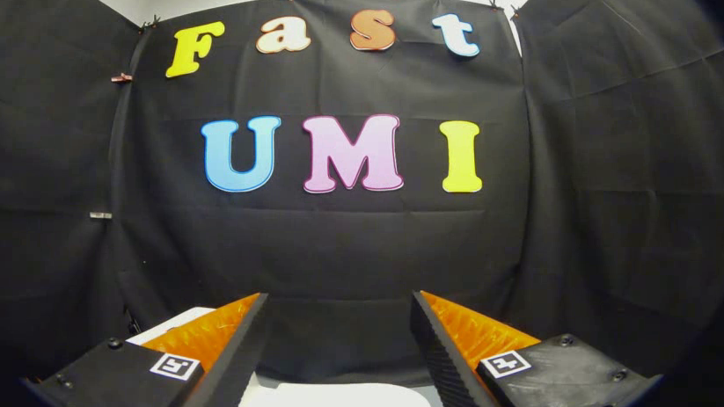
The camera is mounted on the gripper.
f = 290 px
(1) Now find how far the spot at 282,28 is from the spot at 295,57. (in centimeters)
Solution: about 25.1 cm
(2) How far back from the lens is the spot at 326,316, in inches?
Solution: about 39.1 in
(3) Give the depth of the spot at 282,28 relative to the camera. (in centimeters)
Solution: about 111.8 cm
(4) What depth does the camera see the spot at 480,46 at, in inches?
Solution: about 44.3 in
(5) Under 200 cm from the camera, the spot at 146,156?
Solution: yes
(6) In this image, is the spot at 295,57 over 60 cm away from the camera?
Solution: yes
